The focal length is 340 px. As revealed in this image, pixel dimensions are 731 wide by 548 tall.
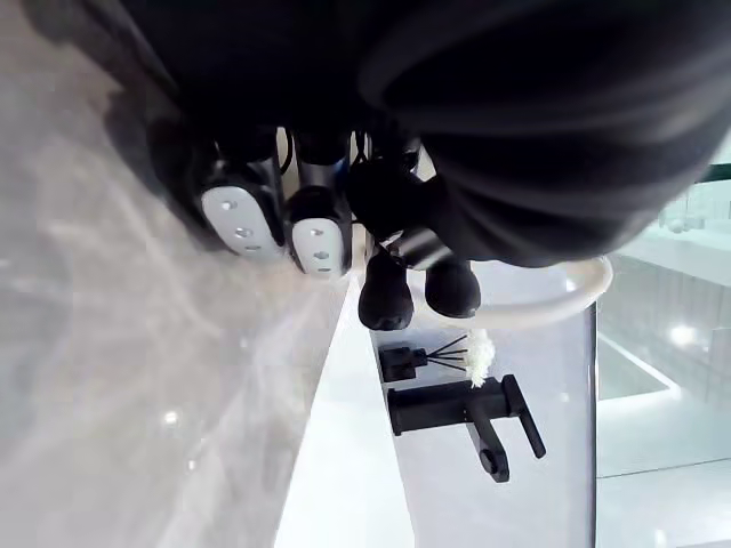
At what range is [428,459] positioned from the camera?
0.546m

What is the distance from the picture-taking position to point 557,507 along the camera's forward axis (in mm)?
585

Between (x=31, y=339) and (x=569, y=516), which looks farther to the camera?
(x=569, y=516)

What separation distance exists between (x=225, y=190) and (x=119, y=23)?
0.124ft

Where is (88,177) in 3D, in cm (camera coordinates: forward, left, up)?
(6.8, 5.8, 2.2)

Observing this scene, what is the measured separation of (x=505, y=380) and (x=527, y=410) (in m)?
0.043

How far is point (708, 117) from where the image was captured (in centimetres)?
5.0

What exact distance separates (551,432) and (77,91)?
636 mm

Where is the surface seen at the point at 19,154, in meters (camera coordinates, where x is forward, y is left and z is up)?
(0.057, 0.061, 0.023)

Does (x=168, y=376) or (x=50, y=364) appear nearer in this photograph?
(x=50, y=364)

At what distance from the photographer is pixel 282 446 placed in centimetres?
15.4

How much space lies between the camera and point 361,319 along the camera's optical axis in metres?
0.104

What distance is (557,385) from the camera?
1.697 ft

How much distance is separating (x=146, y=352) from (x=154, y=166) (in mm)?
45

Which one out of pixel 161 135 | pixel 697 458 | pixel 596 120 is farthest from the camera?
pixel 697 458

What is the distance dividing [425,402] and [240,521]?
36.6cm

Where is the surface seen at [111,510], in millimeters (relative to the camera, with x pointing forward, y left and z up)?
(81, 63, -53)

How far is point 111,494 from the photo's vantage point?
81 millimetres

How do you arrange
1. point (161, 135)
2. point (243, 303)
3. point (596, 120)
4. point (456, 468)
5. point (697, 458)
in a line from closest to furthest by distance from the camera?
1. point (596, 120)
2. point (161, 135)
3. point (243, 303)
4. point (456, 468)
5. point (697, 458)

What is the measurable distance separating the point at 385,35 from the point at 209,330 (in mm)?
88

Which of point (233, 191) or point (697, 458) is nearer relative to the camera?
point (233, 191)

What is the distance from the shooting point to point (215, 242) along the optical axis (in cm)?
10.4

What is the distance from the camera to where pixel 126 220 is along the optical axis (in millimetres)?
77
